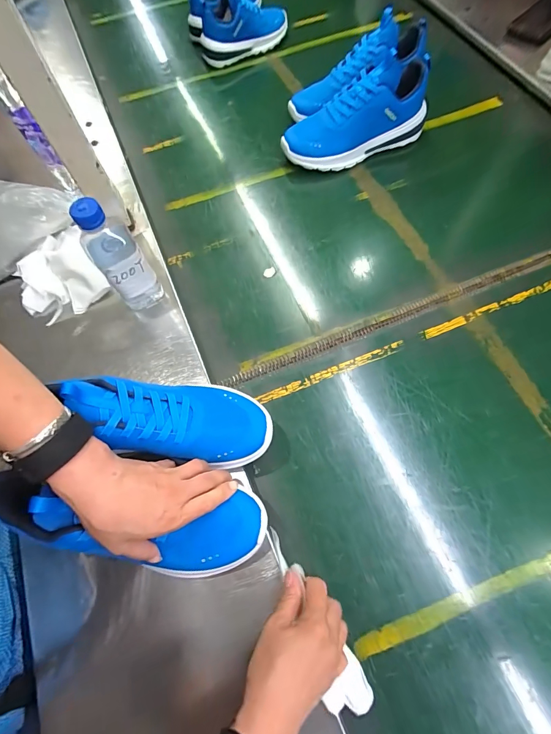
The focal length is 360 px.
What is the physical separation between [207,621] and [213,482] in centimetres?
36.7

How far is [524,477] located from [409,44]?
0.708 meters

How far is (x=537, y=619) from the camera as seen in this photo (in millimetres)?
372

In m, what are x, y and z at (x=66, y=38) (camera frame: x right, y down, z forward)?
(-0.613, -0.963, 1.044)

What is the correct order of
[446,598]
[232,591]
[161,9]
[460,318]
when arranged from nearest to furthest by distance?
[446,598] → [460,318] → [232,591] → [161,9]

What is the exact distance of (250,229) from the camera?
60.2 centimetres

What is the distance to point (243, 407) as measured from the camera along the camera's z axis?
0.407 metres

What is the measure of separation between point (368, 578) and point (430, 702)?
0.387 feet

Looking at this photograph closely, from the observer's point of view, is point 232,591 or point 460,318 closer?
point 460,318

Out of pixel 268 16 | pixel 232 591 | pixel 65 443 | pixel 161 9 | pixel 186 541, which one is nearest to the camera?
pixel 65 443

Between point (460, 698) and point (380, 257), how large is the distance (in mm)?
543

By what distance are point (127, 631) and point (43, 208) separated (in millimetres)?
639

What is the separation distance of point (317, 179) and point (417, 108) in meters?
0.198

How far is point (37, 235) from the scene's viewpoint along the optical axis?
534 mm

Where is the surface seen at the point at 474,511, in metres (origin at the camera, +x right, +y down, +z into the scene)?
(0.231, 0.169, 0.415)

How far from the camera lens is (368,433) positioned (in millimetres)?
463

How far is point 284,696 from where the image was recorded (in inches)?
10.81

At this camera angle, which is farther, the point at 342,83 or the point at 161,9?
the point at 161,9

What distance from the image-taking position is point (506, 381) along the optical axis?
471mm

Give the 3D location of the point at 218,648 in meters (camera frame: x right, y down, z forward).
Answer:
(-0.094, 0.463, 0.586)

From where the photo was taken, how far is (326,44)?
0.760 m

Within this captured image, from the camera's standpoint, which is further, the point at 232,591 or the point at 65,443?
the point at 232,591

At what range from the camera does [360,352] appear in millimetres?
502
